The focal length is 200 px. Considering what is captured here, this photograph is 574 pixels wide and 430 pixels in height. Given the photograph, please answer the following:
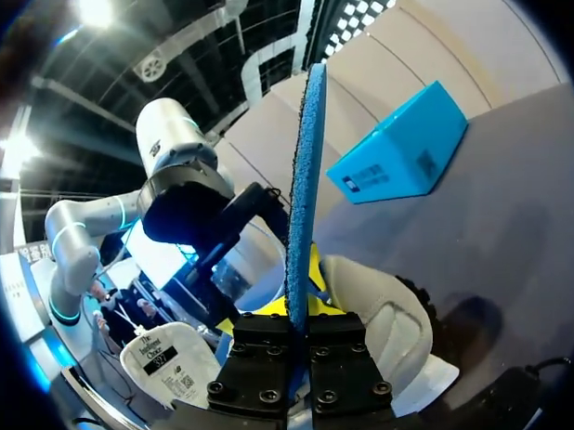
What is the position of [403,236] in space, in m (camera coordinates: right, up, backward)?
(0.179, -0.032, -0.262)

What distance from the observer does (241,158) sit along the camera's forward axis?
6.115 feet

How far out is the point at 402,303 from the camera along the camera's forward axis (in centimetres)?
8.1

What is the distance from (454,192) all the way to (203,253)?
1.142ft

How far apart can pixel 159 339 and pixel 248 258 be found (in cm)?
199.0

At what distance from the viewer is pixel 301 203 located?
0.078 m

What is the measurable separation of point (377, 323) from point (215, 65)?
5157 mm

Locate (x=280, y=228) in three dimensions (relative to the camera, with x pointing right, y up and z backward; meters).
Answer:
(-0.006, -0.012, -0.176)

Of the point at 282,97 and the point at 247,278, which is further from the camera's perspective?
the point at 247,278

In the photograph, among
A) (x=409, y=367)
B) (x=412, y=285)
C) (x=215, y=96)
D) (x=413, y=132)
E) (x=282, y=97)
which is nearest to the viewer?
(x=409, y=367)

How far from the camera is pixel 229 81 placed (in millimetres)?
4128

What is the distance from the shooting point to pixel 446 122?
0.286m

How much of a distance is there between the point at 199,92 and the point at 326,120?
3970 mm

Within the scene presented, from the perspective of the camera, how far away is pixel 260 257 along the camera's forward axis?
2007 millimetres

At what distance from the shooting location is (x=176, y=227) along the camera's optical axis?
0.489 feet

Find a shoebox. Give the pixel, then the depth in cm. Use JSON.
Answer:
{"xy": [403, 152], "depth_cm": 27.4}

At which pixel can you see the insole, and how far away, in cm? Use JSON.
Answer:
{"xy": [305, 180], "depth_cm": 7.8}

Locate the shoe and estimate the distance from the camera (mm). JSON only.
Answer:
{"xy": [384, 319], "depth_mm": 78}

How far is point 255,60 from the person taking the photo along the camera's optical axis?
3892 mm
